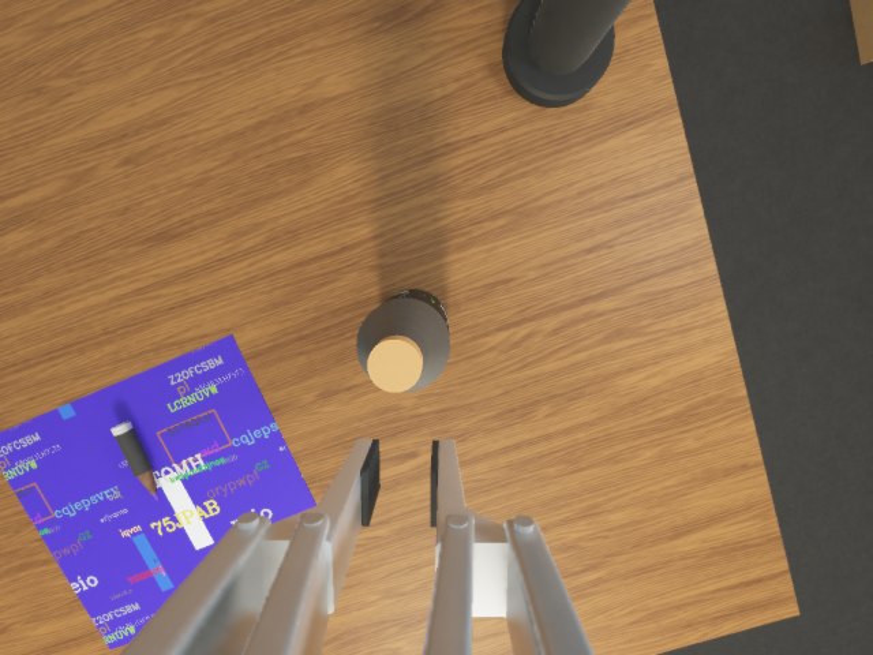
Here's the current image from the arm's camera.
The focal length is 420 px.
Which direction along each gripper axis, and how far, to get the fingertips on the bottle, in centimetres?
left: 1.1 cm, up: 2.3 cm, forward: 8.3 cm

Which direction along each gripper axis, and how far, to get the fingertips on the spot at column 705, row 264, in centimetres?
right: 25.6 cm, up: 7.1 cm, forward: 25.7 cm

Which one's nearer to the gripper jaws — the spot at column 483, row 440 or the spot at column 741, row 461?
the spot at column 483, row 440

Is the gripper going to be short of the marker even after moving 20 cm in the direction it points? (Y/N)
Y

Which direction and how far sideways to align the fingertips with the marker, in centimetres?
left: 28.7 cm

